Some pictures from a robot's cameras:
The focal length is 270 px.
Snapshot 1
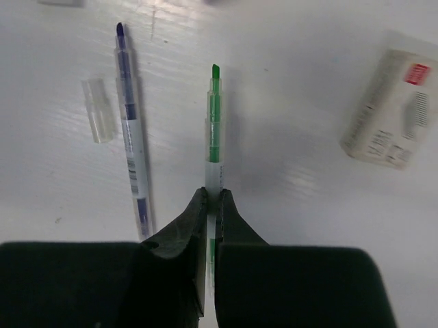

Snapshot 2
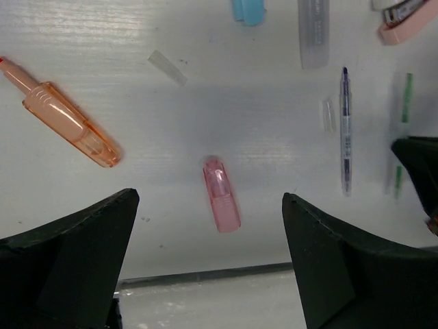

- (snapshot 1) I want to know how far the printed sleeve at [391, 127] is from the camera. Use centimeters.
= 13.1
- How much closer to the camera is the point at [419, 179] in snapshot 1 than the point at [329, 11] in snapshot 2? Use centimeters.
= 6.3
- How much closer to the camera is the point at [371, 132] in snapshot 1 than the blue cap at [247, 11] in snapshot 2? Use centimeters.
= 6.7
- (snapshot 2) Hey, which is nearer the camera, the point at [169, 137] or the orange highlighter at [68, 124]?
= orange highlighter at [68, 124]
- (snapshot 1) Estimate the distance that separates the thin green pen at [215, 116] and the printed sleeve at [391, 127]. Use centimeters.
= 8.7
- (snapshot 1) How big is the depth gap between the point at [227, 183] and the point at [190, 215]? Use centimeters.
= 6.0
